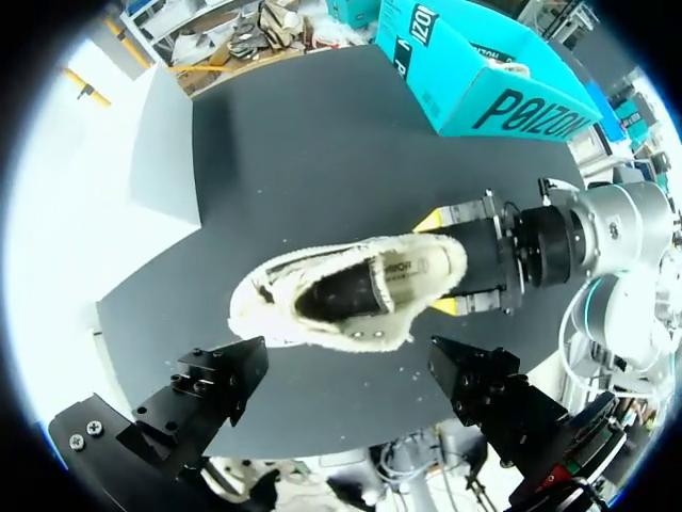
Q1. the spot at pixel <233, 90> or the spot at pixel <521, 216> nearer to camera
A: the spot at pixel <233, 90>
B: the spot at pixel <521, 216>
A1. B

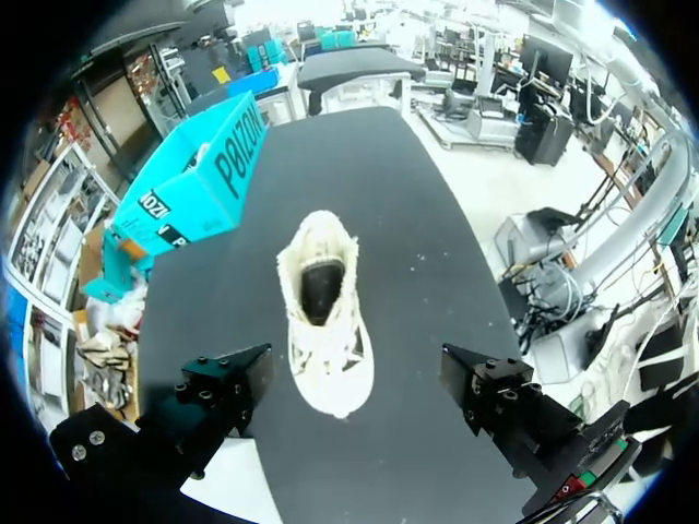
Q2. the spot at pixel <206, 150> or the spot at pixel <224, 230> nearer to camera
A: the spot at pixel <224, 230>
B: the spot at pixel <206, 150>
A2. B

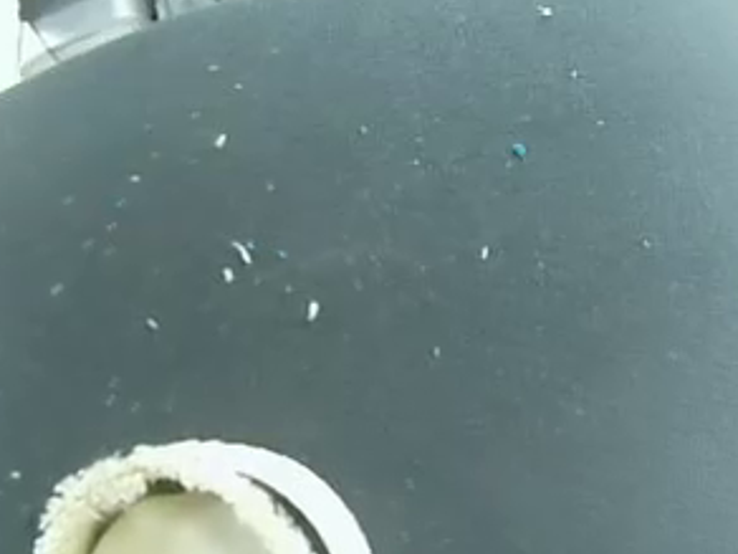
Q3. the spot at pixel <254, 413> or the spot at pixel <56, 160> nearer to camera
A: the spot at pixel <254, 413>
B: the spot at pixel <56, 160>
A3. A

